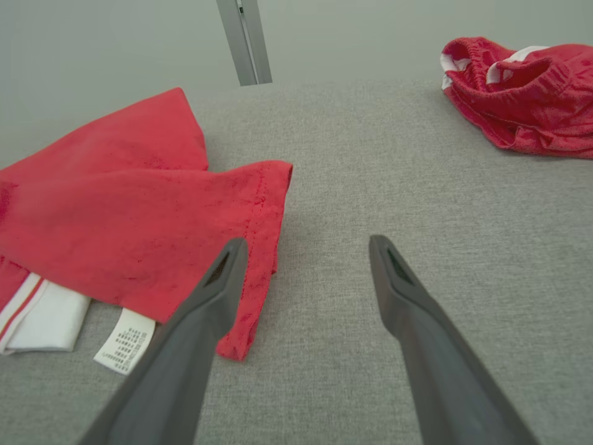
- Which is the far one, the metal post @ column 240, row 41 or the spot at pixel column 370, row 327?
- the metal post @ column 240, row 41
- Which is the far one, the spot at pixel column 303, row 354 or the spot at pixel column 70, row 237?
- the spot at pixel column 70, row 237
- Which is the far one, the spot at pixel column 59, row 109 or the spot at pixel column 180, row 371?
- the spot at pixel column 59, row 109
